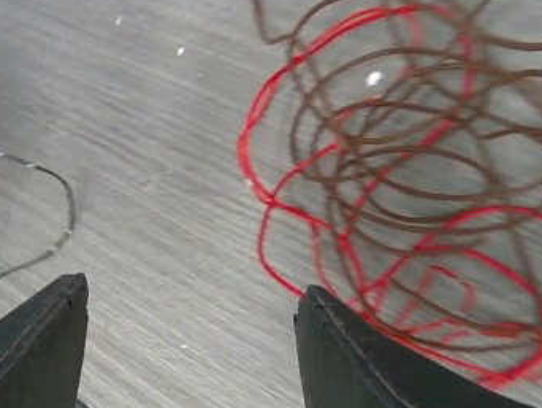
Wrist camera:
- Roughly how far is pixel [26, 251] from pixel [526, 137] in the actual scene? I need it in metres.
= 0.225
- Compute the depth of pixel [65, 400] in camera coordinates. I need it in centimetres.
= 12.2
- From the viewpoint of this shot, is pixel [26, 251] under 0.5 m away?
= yep
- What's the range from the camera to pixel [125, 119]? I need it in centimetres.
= 26.6
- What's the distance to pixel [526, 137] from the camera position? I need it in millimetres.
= 207
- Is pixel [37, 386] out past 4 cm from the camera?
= yep
